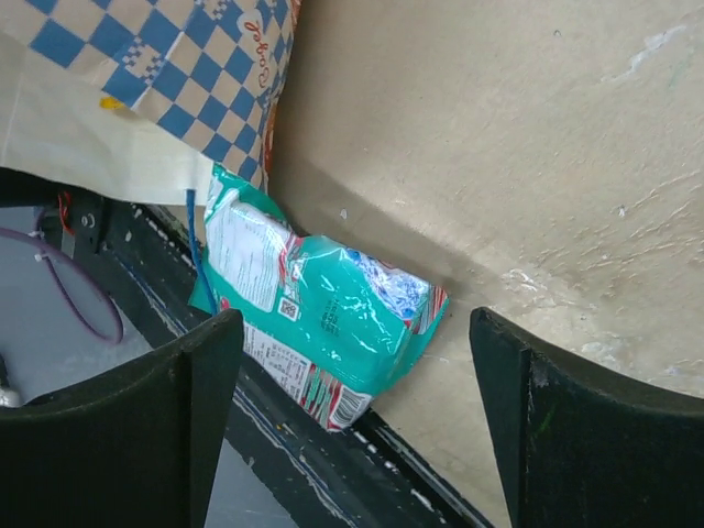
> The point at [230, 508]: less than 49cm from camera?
yes
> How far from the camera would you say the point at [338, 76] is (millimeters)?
approx. 244mm
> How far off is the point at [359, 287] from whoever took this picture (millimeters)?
approx. 215mm
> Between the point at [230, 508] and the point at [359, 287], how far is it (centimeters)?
approx. 29.1cm
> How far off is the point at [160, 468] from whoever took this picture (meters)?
approx. 0.087m
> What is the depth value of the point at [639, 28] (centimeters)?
approx. 16.4cm
